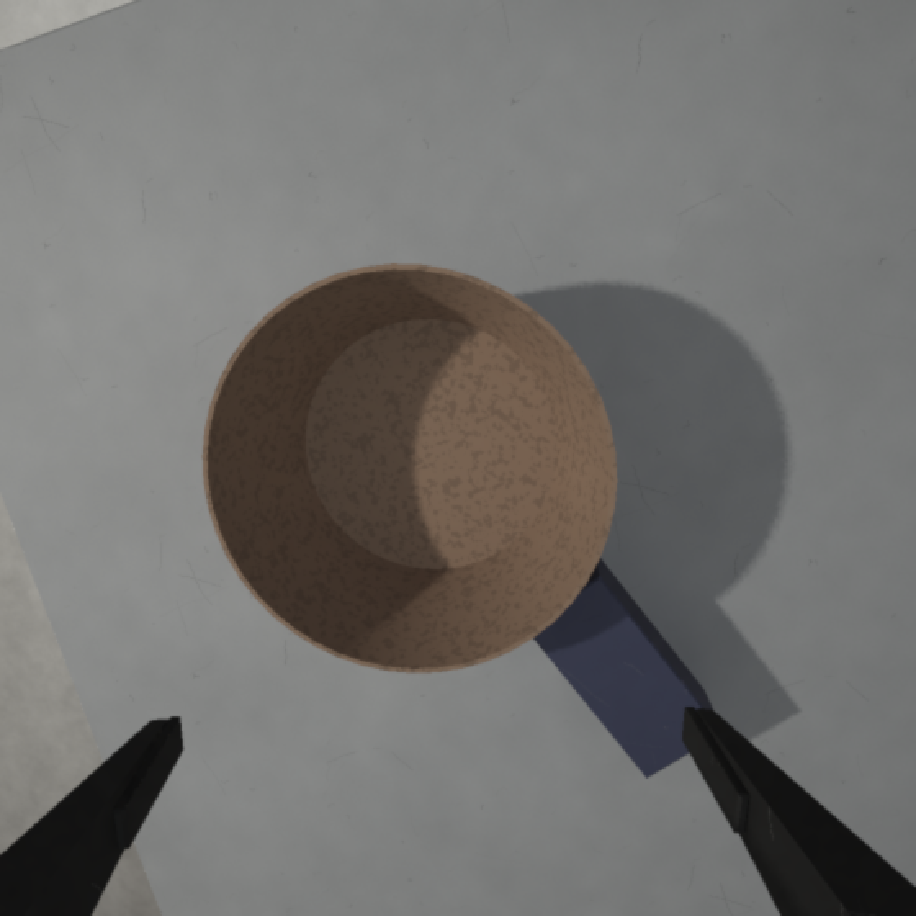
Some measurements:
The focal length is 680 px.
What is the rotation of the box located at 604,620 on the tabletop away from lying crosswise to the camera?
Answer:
51 degrees
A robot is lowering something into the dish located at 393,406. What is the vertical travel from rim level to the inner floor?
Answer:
2.2 in
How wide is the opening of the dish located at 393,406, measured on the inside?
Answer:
5.4 in
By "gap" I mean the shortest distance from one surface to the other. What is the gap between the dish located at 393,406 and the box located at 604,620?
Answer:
0.4 in
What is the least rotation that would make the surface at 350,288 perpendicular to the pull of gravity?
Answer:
76 degrees
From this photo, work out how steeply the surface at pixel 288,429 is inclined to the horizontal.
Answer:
73 degrees
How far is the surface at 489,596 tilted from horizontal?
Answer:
74 degrees
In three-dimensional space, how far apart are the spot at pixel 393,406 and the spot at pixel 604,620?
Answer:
4.7 in
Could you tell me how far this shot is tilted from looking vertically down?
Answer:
14 degrees
